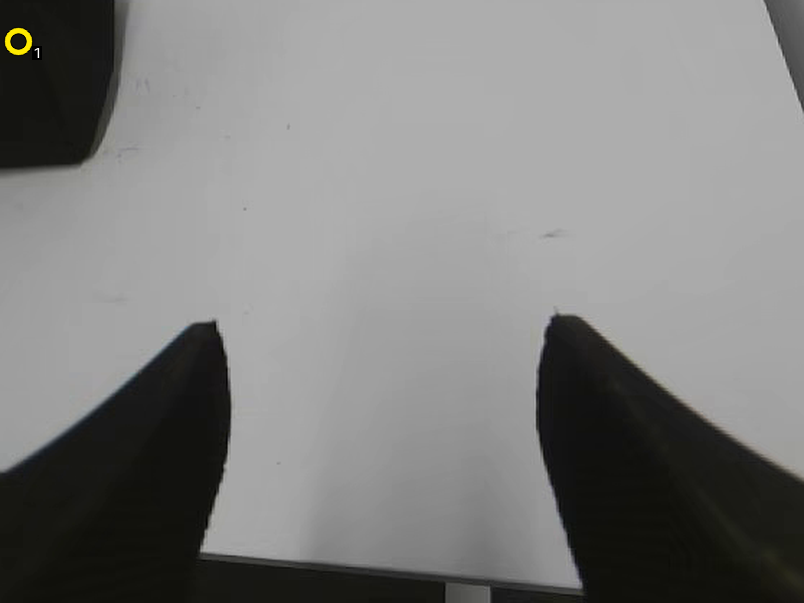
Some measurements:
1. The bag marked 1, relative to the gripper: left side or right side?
left
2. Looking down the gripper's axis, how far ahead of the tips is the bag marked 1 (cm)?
~23.9 centimeters
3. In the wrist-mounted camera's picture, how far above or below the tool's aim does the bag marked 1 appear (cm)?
1.7 centimeters up
